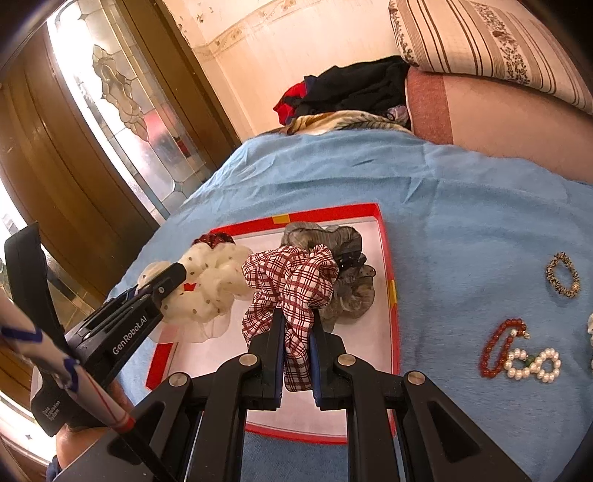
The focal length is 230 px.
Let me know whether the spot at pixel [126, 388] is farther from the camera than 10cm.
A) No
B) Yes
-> B
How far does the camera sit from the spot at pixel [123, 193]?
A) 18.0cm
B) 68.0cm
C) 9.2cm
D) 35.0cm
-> B
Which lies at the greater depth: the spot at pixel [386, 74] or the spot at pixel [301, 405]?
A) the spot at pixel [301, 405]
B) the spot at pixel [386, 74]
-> B
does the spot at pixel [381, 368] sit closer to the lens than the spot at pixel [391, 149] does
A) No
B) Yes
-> B
